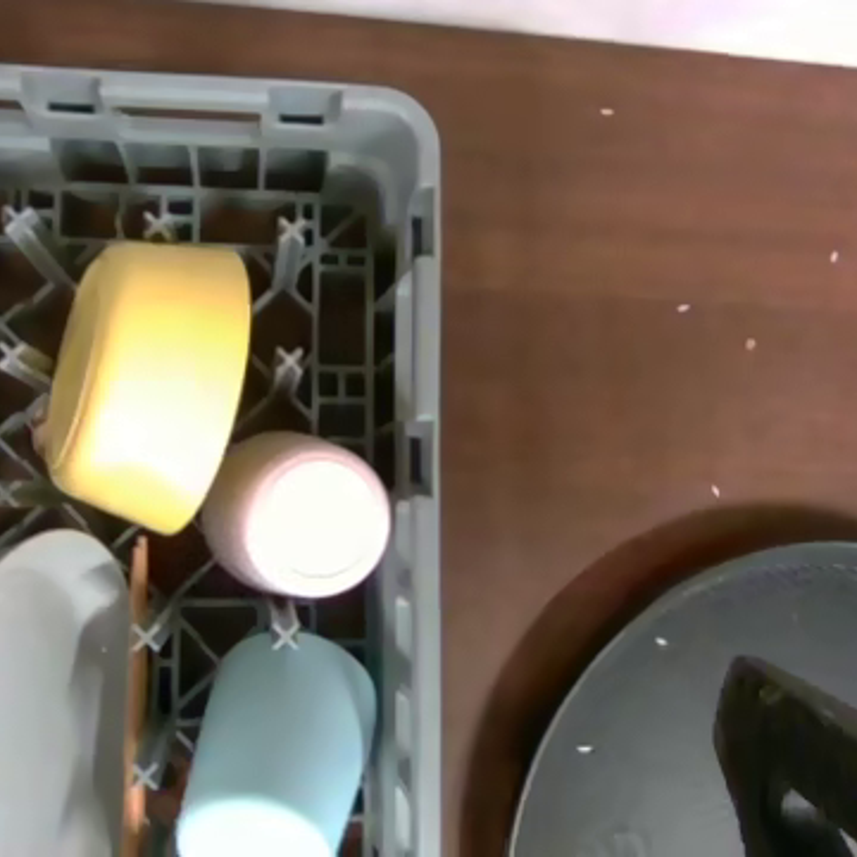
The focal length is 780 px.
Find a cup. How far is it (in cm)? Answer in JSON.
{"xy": [286, 729], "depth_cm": 29.4}
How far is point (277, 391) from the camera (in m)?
0.388
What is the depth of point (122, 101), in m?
0.310
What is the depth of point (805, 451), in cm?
43.2
